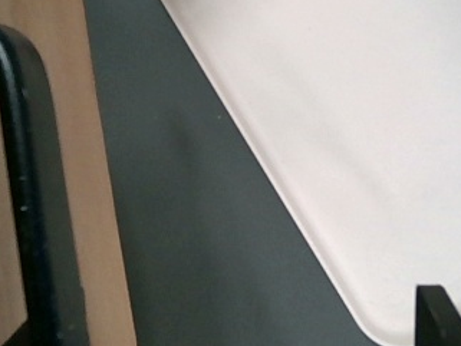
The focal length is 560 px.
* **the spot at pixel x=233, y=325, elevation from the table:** 0 mm
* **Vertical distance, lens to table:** 379 mm
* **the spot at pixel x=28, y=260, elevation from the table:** 272 mm
